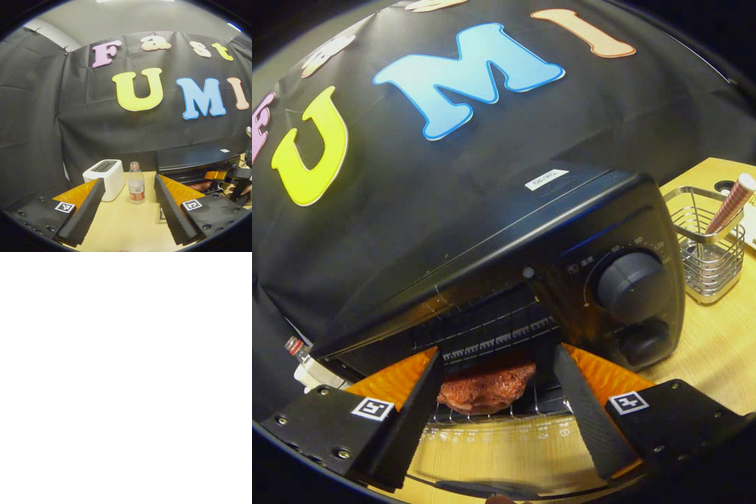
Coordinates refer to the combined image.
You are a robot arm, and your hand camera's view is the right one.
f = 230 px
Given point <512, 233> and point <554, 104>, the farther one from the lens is point <554, 104>.
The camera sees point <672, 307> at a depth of 0.113 metres.
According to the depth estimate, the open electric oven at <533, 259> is 0.092 metres from the camera.
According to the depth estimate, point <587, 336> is 0.117 metres from the camera.
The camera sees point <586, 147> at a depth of 0.377 metres.
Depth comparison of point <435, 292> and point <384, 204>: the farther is point <384, 204>.
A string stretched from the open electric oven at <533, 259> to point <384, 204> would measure 0.451 metres.
